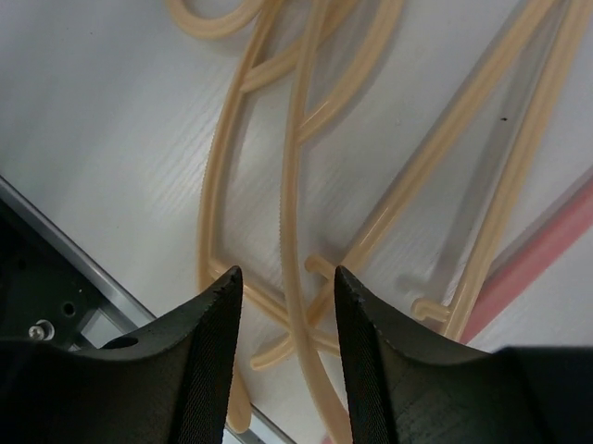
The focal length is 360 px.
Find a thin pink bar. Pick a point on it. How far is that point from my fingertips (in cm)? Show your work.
Where the fingertips would meet: at (287, 274), depth ≈ 14.9 cm
Thin pink bar: at (569, 224), depth ≈ 16.3 cm
Forward = object depth - fingertip depth = 16.3 - 14.9 = 1.4 cm
Right of the fingertips ≈ 12.8 cm
Down from the fingertips ≈ -2.0 cm
Total distance = √(forward² + right² + down²) = √(1.4² + 12.8² + (-2.0)²) = 13.0 cm
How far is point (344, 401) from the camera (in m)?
0.191
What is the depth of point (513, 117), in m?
0.169
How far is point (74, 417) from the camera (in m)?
0.040
